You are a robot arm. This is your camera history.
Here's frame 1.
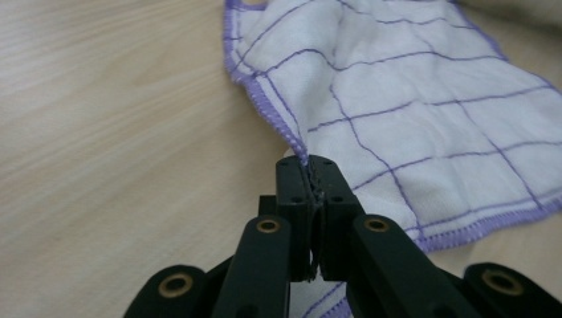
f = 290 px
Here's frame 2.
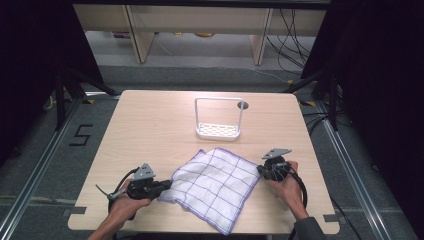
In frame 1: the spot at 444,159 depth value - 16.6 cm.
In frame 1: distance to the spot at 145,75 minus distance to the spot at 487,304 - 11.4 cm.
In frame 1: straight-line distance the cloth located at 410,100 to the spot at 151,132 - 15.8 cm.
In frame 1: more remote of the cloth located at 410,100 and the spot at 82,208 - The cloth located at 410,100.
